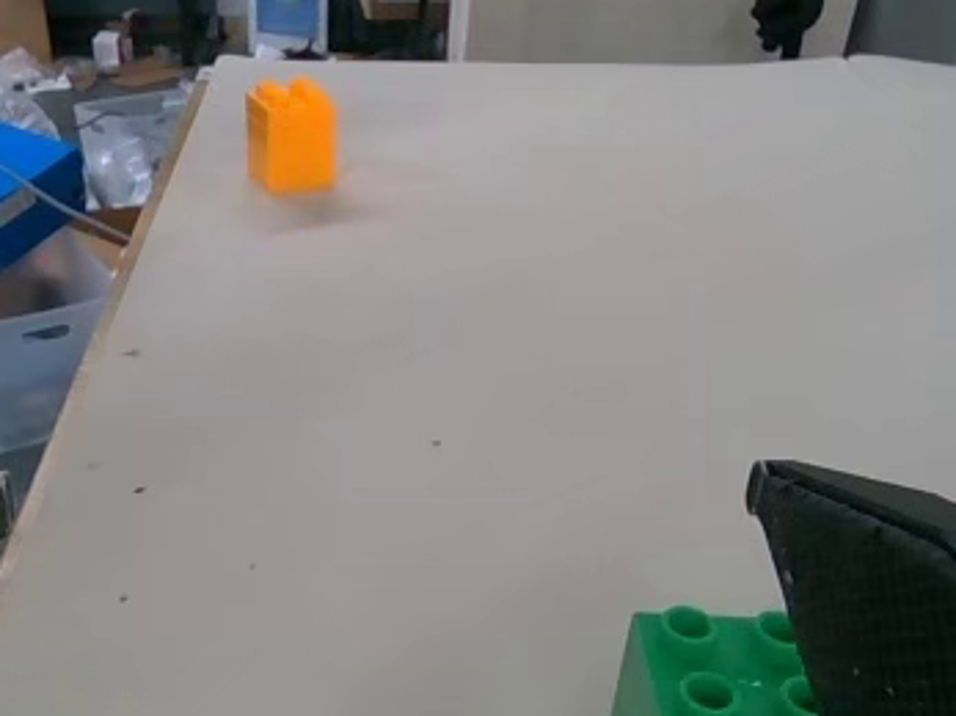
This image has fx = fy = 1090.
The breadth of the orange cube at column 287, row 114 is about 3.7 cm.
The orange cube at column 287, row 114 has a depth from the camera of 46.1 cm.
